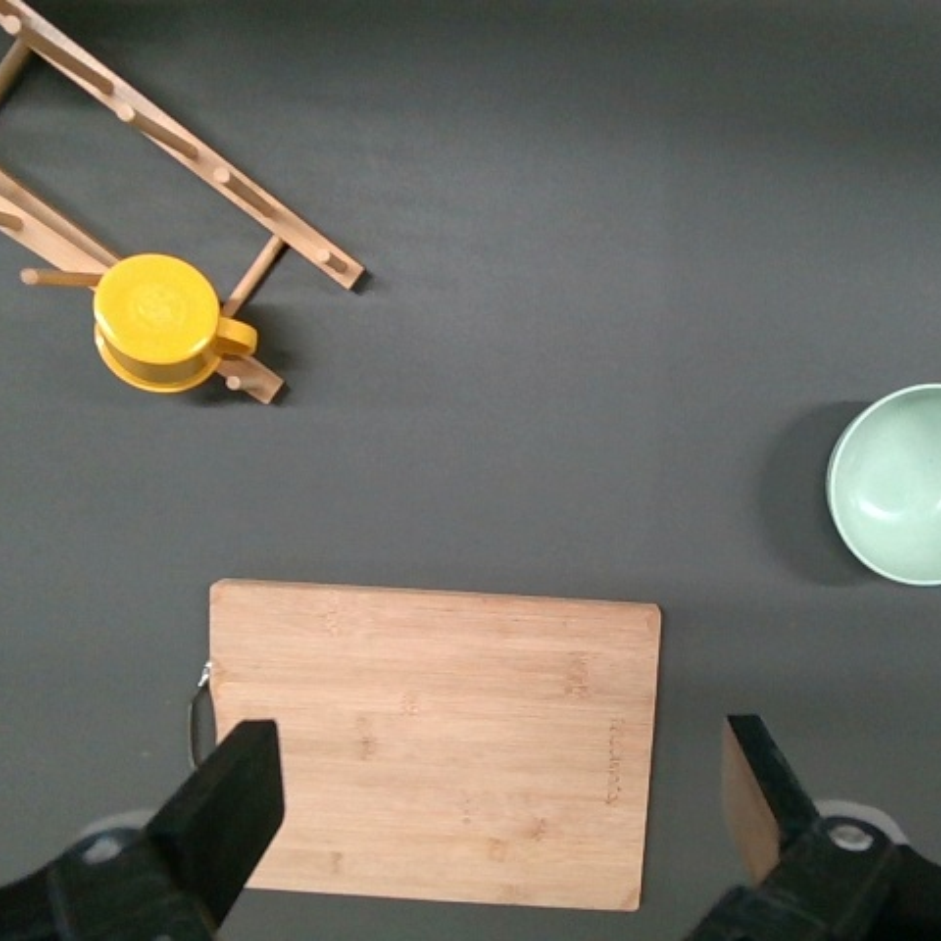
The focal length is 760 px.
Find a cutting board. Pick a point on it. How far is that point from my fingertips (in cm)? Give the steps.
Where the fingertips would meet: pixel (505, 765), depth ≈ 16.4 cm
Cutting board: pixel (465, 734), depth ≈ 56.6 cm
Ahead = object depth - fingertip depth = 56.6 - 16.4 = 40.2 cm
Right of the fingertips ≈ -5.5 cm
Down from the fingertips ≈ 12.8 cm
Total distance = sqrt(ahead^2 + right^2 + down^2) = sqrt(40.2^2 + (-5.5)^2 + 12.8^2) = 42.5 cm
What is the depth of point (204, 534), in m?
0.565
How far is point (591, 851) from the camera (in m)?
0.574
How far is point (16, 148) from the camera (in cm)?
53.7
